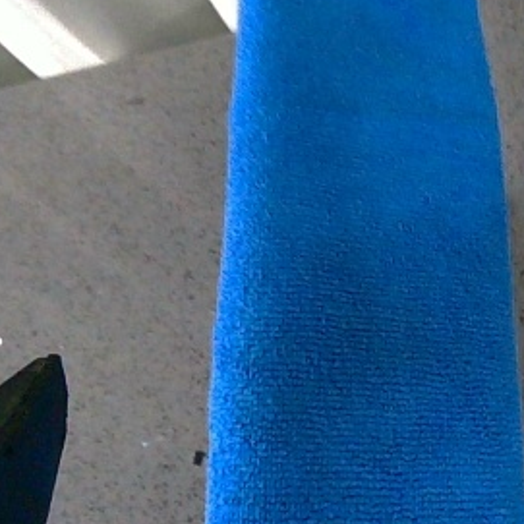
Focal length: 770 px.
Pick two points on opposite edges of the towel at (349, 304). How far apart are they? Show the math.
Actual size ≈ 10.0 cm
Endpoints: (219, 304), (511, 304)
Apparent size = 511 - 219 = 292 px
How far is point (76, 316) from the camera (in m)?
0.471
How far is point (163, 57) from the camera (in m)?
0.547
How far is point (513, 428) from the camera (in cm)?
24.7
